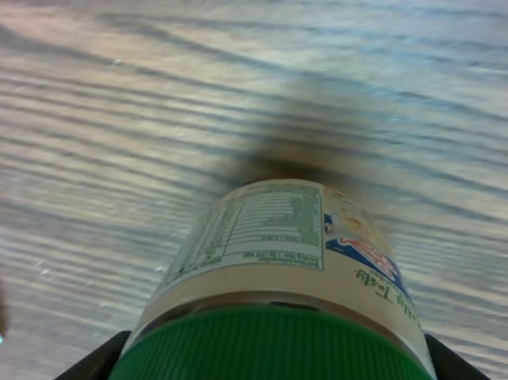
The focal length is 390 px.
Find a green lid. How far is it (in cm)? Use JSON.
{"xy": [273, 367], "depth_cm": 5.6}
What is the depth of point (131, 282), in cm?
14.7
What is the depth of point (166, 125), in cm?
13.6
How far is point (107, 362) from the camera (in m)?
0.076
